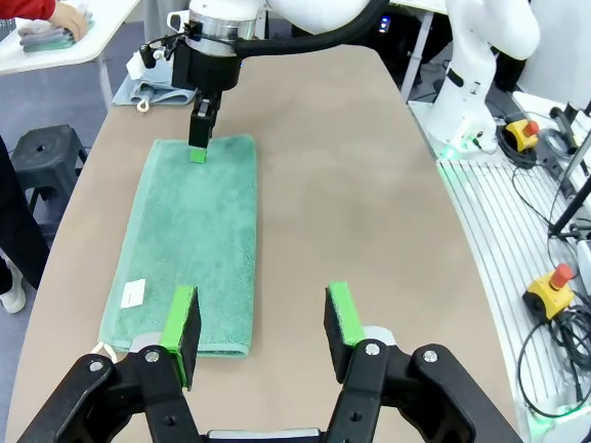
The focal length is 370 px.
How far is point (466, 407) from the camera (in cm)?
7.2
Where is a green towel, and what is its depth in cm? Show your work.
Location: (192, 230)
Endpoints: (124, 240), (255, 247)
Size in the image = √((255 - 124)² + (247 - 240)²) = 131 px
Real size ≈ 17.5 cm
Distance from the camera = focal length · real size / size in the image = 370 · 17.5 / 131 = 49.4 cm
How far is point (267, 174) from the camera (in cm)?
56.8
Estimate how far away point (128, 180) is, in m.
0.548
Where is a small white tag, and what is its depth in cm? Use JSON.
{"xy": [134, 289], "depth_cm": 42.6}
